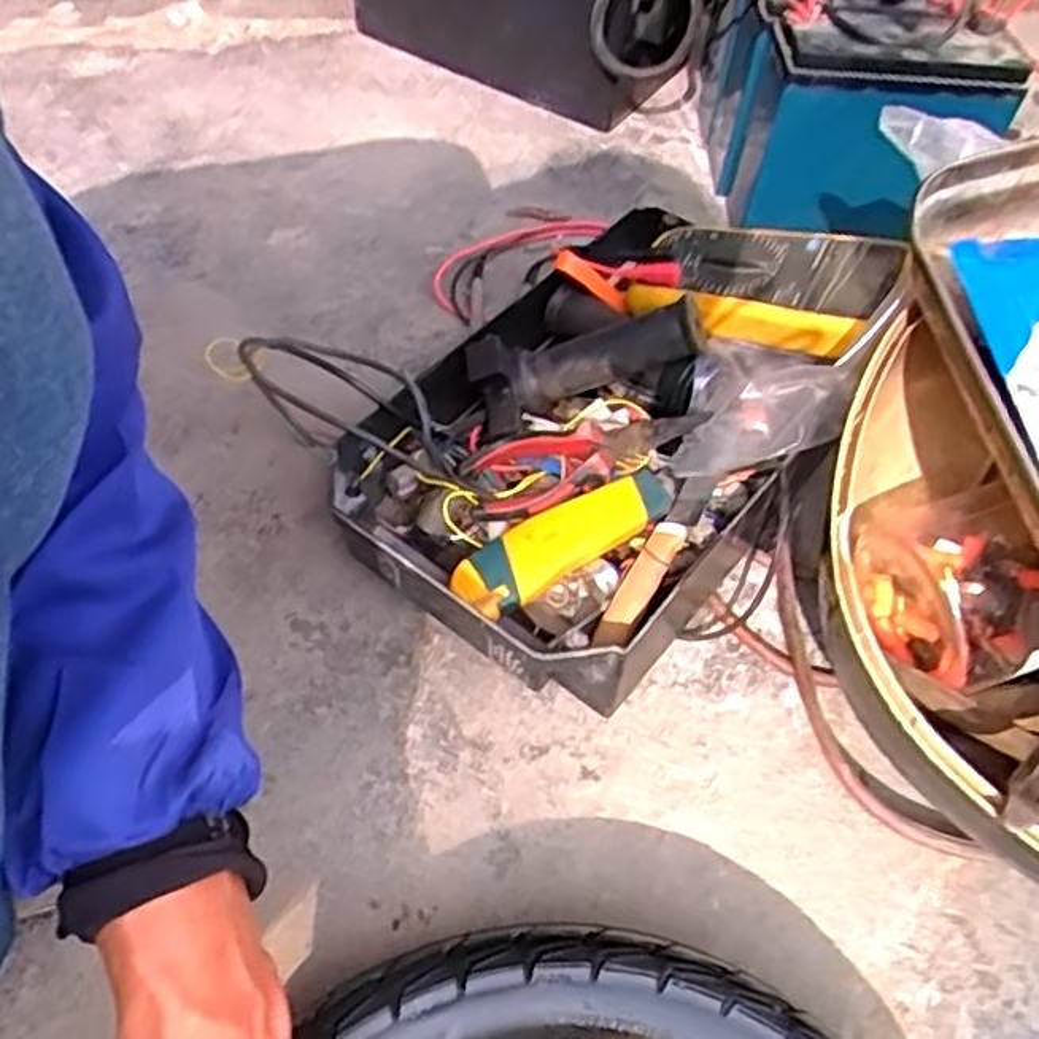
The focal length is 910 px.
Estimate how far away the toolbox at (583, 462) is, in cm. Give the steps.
Endpoints: (902, 242), (509, 671)
Physical size ≈ 36.2 cm
Size in the image = √((902 - 509)² + (671 - 242)²) = 582 px
Distance from the camera = focal length · physical size / size in the image = 910 · 36.2 / 582 = 56.6 cm
